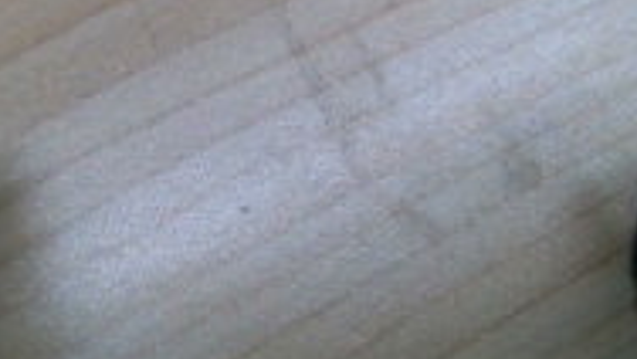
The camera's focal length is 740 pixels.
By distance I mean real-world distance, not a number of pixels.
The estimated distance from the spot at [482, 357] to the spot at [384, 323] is 1.4 cm.
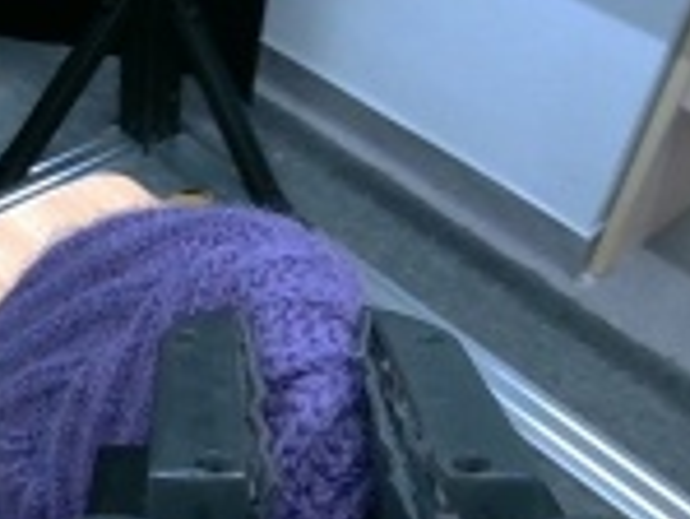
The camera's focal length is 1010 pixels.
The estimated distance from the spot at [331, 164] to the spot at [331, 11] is 26.5 cm.
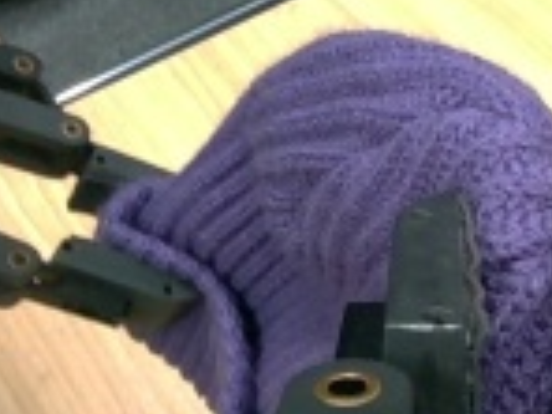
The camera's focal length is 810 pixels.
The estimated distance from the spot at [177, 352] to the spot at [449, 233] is 15.6 cm.
